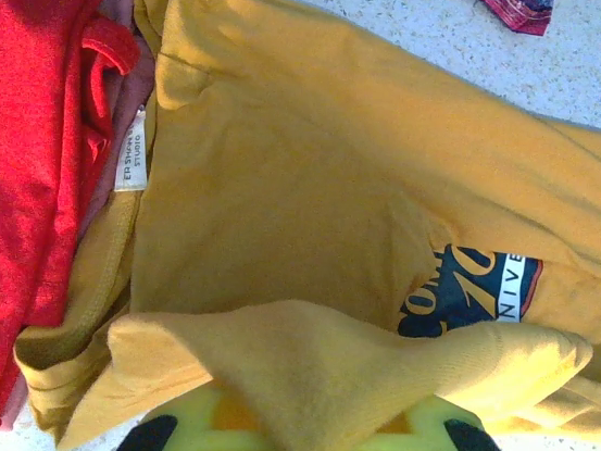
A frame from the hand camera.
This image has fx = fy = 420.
Q1. What is the distance between the camera and the spot at pixel (410,274), in cm?
A1. 25.1 cm.

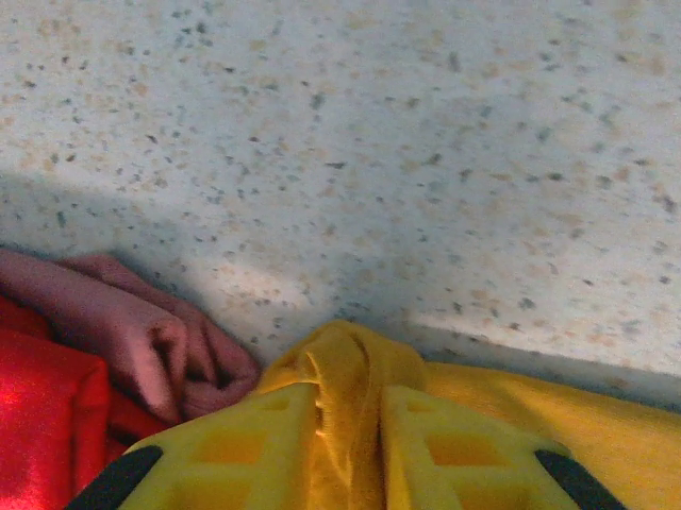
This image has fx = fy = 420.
Q2. What is the distance between the camera and the spot at pixel (297,139), in cm?
A2. 10.8 cm.

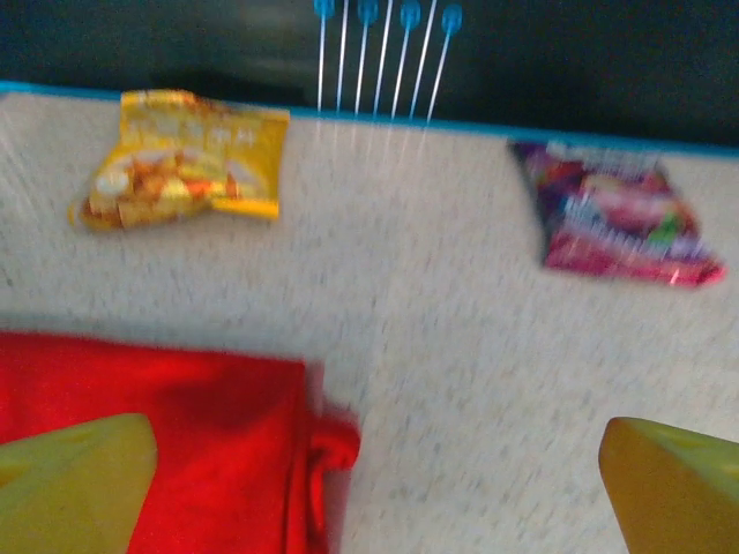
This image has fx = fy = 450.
Q3. What is the distance between the camera and the spot at pixel (471,67), in cm?
A3. 41.8 cm.

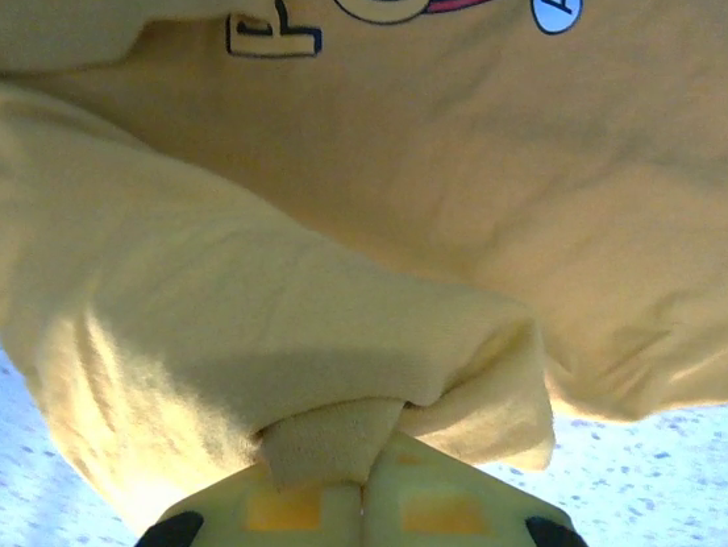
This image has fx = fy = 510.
Q4. What is the distance between the camera and the spot at pixel (362,405), in cm?
A4. 8.8 cm.

